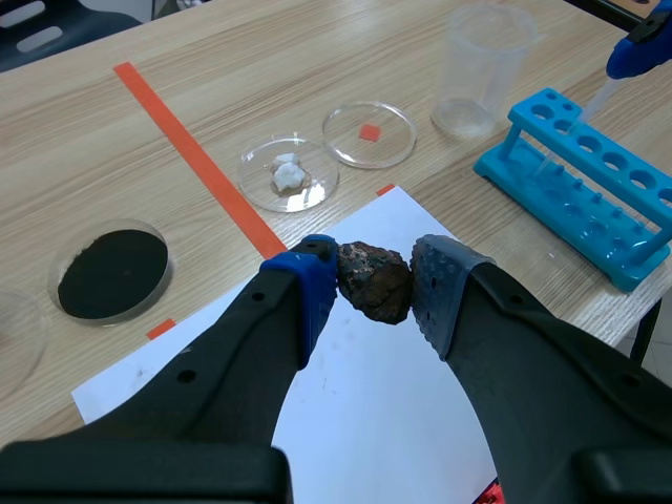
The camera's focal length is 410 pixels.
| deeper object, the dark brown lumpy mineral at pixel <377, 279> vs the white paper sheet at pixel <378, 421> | The white paper sheet |
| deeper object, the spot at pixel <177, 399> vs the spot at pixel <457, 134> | The spot at pixel <457, 134> |
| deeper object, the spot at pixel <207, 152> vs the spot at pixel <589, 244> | The spot at pixel <207, 152> |
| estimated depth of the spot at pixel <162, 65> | 46.3 centimeters |
